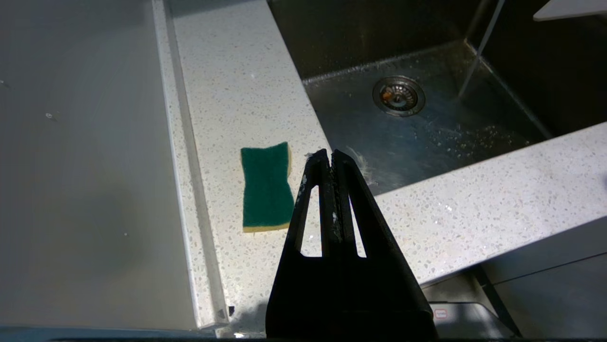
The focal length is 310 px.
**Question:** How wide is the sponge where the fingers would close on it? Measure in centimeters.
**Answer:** 5.1

